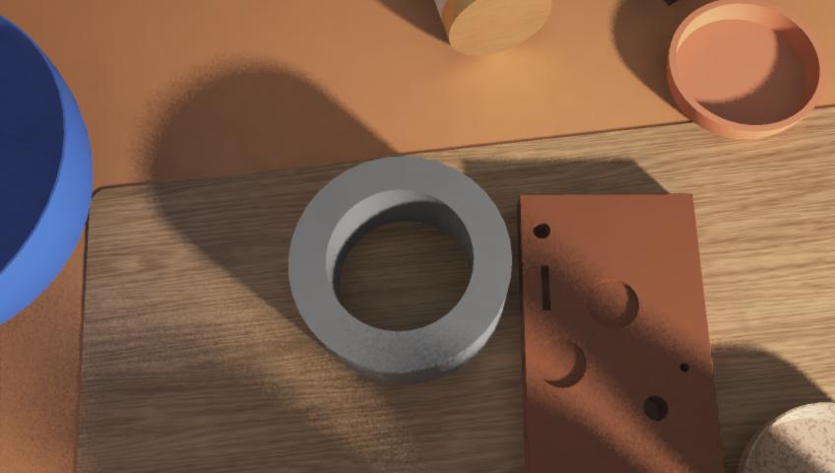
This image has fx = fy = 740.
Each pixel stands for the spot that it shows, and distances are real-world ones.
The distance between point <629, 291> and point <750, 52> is 18 cm.
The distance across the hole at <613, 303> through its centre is 3 cm.
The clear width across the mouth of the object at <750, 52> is 8 cm.
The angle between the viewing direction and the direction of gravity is 19 deg.
